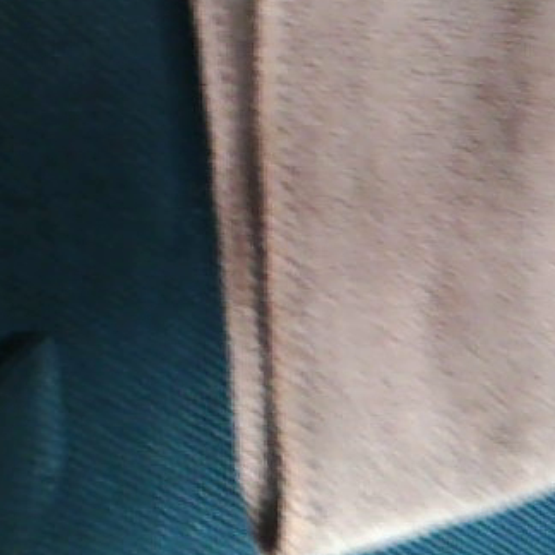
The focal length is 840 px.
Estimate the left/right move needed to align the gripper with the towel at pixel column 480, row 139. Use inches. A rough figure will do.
1 in to the right
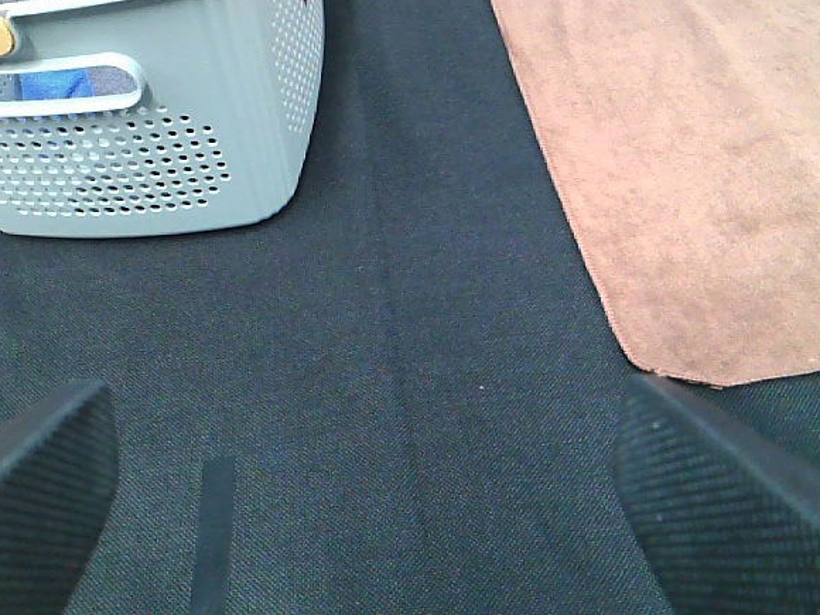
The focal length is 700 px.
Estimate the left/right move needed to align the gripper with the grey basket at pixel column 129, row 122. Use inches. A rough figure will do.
5 in to the left
